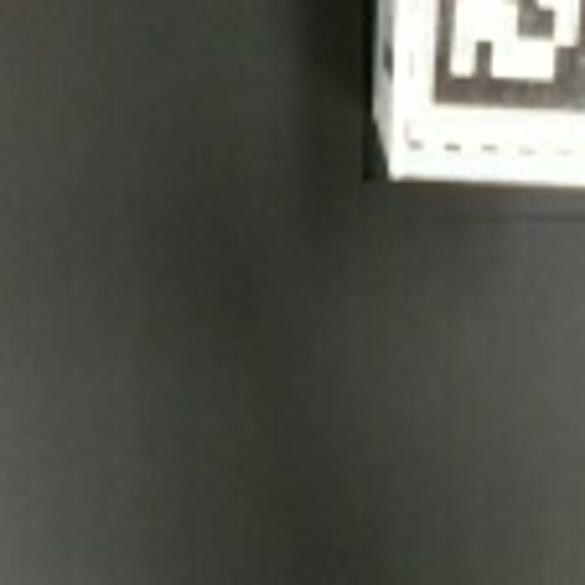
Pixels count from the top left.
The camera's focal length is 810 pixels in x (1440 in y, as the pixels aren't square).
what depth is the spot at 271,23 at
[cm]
13.6 centimetres
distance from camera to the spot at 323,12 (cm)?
13.5 centimetres
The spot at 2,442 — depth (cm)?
14.7 centimetres
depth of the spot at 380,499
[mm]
147 millimetres
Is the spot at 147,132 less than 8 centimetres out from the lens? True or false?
false
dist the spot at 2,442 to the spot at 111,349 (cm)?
2.3 centimetres
